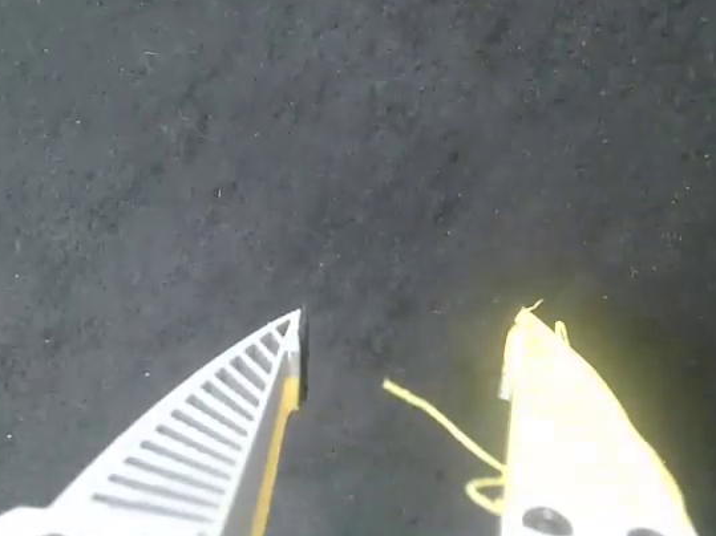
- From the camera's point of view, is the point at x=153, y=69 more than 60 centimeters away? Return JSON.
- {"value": false}
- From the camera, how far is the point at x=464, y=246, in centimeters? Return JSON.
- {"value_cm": 21.7}
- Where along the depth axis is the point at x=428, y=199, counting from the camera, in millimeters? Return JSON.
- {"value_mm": 220}
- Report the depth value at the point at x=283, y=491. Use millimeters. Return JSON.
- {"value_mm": 220}
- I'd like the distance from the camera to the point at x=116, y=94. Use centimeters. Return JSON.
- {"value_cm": 23.9}
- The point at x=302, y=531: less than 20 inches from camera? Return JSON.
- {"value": true}
